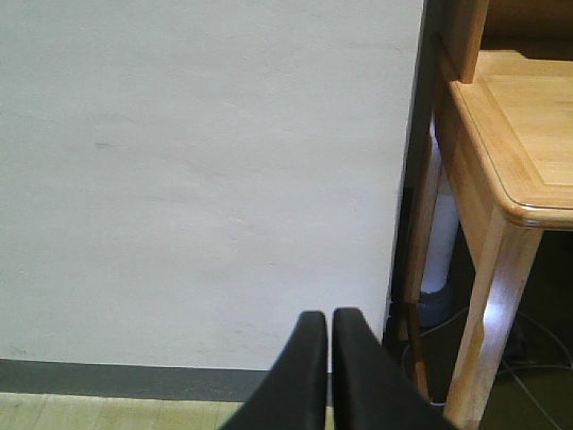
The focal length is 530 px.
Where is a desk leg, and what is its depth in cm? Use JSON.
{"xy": [508, 251], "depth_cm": 53.7}
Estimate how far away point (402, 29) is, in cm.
68.1
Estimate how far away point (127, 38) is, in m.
0.699
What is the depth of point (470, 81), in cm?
72.9
